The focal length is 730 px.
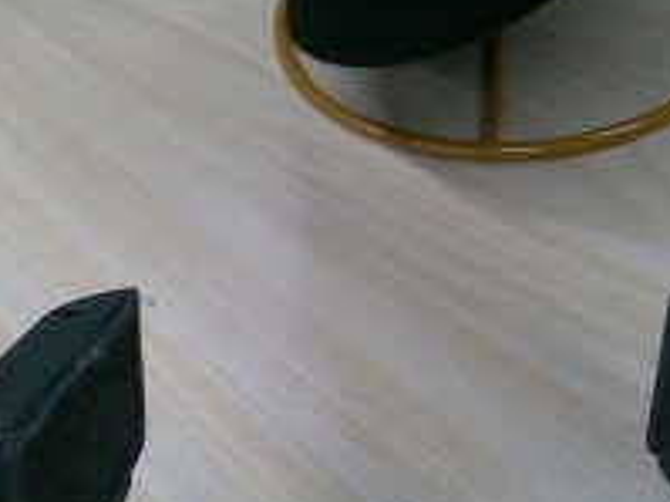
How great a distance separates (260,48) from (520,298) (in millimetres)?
136

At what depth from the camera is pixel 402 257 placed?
197 millimetres

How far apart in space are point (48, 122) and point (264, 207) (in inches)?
3.71

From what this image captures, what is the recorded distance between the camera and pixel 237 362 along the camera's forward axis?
0.602 ft

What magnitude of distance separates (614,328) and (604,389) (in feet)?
0.055

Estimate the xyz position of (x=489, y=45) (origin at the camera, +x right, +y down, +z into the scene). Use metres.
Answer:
(0.051, -0.068, 0.245)

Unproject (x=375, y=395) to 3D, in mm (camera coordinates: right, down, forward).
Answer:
(10, 34, 172)

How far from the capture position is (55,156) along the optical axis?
0.799ft

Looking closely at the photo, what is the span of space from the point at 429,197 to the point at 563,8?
0.095 m

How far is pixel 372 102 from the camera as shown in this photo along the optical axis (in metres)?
0.236

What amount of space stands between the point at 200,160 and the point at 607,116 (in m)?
0.124

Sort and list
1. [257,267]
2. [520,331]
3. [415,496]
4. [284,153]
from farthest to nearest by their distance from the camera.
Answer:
1. [284,153]
2. [257,267]
3. [520,331]
4. [415,496]

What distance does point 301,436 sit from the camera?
169 mm

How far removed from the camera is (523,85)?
0.231m

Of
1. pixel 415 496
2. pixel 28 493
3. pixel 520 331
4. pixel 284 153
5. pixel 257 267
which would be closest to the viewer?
pixel 28 493

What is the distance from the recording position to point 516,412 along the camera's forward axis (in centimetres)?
16.4

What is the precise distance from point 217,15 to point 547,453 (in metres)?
0.203

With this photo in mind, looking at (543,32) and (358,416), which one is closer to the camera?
(358,416)

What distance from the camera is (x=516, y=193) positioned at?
0.671 feet

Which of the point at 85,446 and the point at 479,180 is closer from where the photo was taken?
the point at 85,446

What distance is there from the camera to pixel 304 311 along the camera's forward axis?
7.50 inches

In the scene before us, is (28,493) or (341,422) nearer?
(28,493)

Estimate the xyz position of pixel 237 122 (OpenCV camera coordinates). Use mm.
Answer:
(-32, -42, 240)
